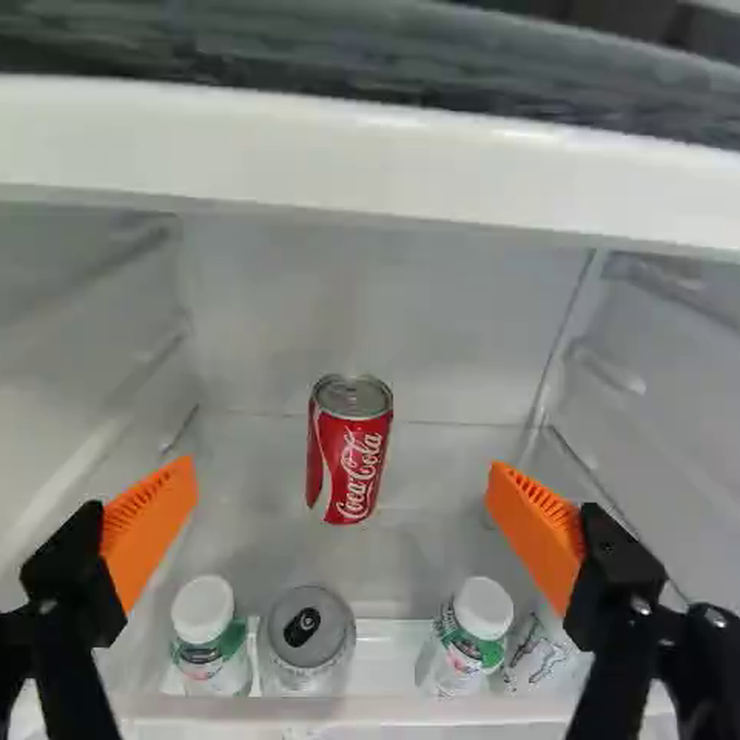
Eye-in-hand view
[request] The red can width? Round it. Answer in a sentence.
[reply] For the red can, the width is 0.06 meters.
[request] Tell me the distance from the viewpoint to the red can. Round it. Answer in a sentence.
[reply] The depth of the red can is 0.26 meters.
[request] So how long's the red can? Round it. Answer in a sentence.
[reply] Physically, the red can is about 0.11 meters in length.
